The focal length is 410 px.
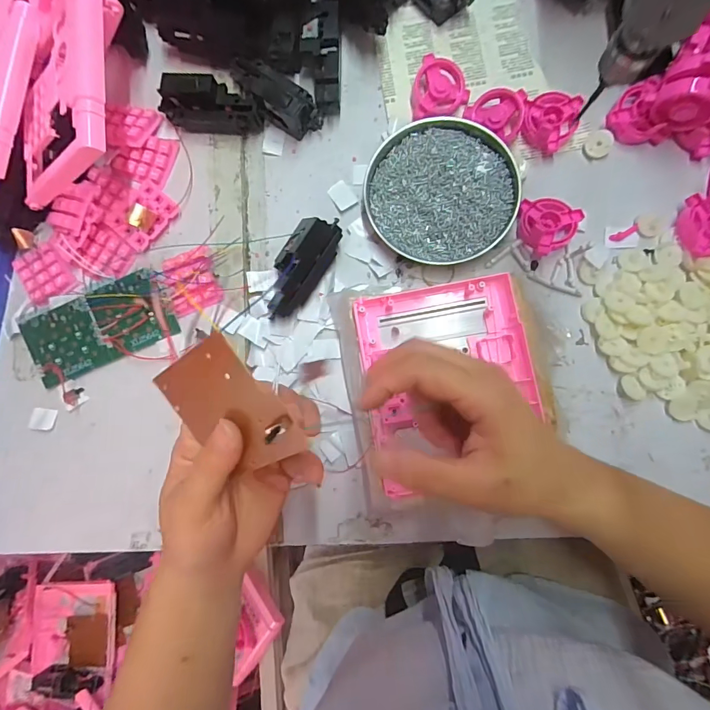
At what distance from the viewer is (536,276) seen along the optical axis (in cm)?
37.7

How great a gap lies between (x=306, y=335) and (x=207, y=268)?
114 mm

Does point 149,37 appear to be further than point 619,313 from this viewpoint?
Yes

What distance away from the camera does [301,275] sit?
37.2cm

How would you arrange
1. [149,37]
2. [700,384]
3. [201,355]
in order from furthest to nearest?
[149,37] → [700,384] → [201,355]

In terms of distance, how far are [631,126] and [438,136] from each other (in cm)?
17.3

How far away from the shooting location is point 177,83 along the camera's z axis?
1.283 ft

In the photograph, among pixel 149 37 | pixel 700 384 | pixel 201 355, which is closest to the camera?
pixel 201 355

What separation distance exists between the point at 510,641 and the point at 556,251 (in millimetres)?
316

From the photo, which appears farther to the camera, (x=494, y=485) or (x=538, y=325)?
(x=538, y=325)

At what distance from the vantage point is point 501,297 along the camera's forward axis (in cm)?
34.2

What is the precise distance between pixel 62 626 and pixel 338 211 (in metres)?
0.772

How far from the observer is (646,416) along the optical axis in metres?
0.357

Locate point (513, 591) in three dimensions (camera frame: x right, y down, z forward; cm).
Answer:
(13.4, 19.9, 34.7)

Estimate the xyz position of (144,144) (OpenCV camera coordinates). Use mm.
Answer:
(-208, -208, 407)

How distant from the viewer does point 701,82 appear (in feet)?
1.081

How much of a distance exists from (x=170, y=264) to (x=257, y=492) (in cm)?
24.3

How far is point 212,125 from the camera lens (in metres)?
0.410

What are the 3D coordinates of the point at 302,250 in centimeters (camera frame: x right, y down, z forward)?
(-4.7, -9.3, 36.7)

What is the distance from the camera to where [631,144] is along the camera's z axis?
384mm

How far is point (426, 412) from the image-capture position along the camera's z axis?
25.7 centimetres

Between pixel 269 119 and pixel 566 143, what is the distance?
0.287m

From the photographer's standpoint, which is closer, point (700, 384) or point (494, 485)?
point (494, 485)
